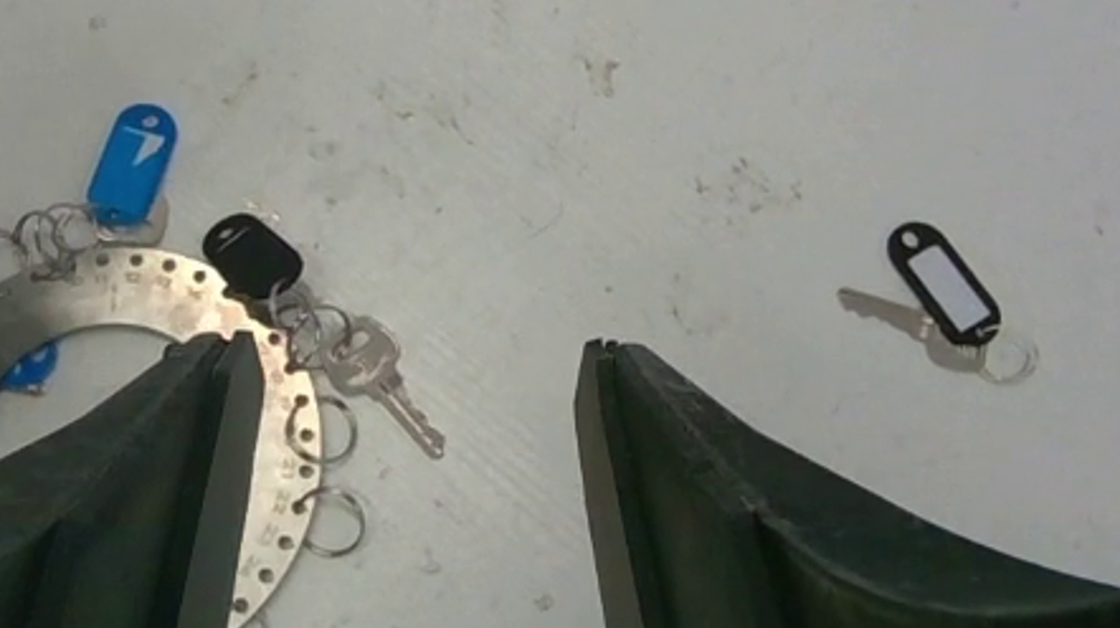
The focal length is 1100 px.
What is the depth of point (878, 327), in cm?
37.6
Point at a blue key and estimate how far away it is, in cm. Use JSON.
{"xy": [140, 143], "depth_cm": 39.1}
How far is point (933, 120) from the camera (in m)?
0.404
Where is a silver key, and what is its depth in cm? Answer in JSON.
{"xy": [366, 353], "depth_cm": 36.9}
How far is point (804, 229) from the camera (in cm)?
38.8
